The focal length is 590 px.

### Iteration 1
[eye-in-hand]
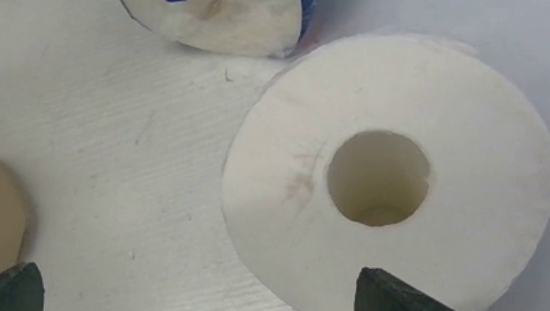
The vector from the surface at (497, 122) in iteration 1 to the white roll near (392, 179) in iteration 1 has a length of 50 mm.

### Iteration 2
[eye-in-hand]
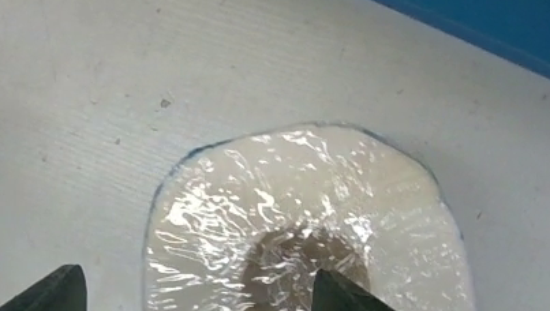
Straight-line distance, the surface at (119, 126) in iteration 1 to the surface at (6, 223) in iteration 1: 88 mm.
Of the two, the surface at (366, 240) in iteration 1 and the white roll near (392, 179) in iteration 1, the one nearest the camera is the surface at (366, 240) in iteration 1.
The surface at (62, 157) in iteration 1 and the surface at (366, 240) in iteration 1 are 225 mm apart.
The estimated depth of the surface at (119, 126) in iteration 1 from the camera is 355 mm.
